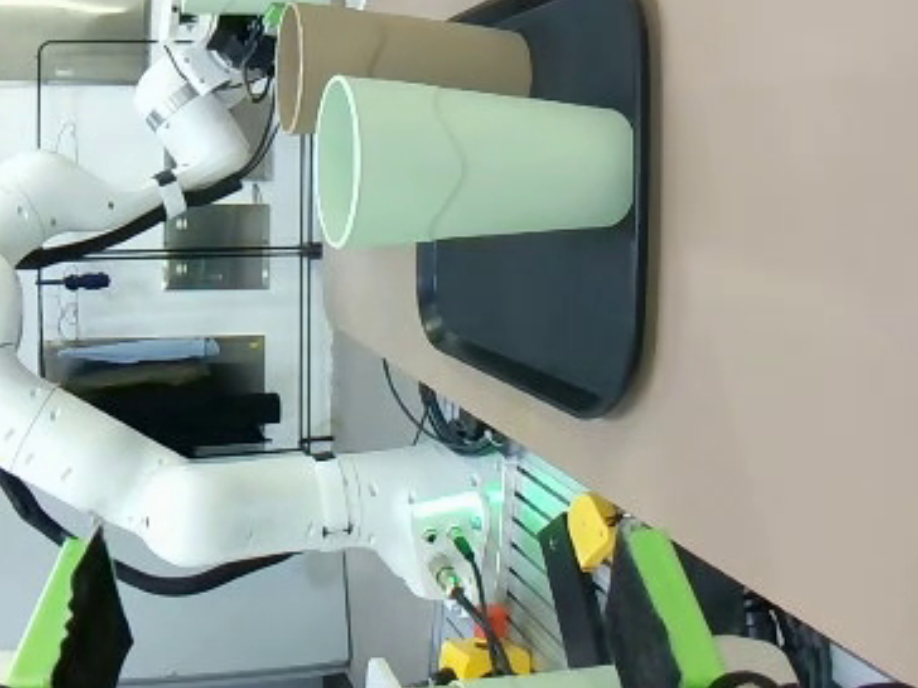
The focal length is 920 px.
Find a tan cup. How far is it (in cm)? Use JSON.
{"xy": [326, 41], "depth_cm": 53.8}
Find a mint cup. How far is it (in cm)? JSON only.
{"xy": [422, 162], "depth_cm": 42.4}
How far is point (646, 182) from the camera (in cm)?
45.6
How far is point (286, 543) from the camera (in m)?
0.969
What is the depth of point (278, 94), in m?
0.614
